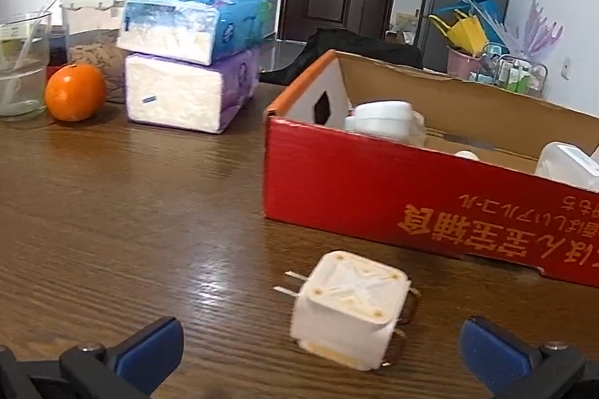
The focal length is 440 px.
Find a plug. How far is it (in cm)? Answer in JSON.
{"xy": [352, 311], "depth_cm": 17.5}
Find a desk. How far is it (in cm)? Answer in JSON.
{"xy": [34, 244], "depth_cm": 22.4}
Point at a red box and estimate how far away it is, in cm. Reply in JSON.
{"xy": [449, 209], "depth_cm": 25.1}
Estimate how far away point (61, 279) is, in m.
0.206
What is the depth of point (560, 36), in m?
1.638
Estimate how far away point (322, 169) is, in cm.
25.2
